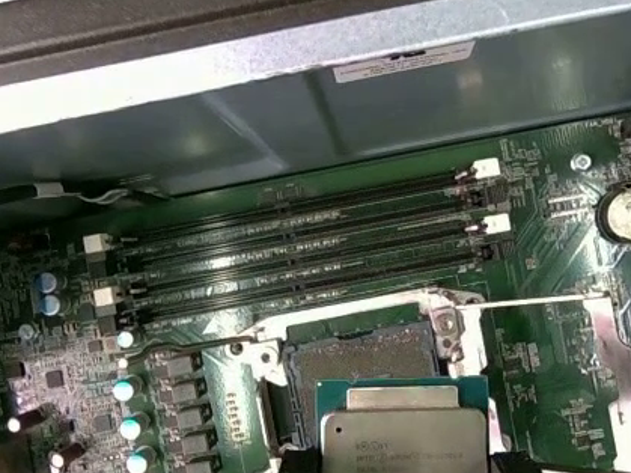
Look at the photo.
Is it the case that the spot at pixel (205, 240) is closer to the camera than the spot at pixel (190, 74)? no
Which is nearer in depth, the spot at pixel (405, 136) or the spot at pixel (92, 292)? the spot at pixel (405, 136)
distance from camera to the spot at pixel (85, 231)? around 24.7 cm
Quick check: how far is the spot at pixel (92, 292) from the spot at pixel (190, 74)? around 17.8 cm
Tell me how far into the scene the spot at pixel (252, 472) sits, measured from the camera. around 23.7 cm
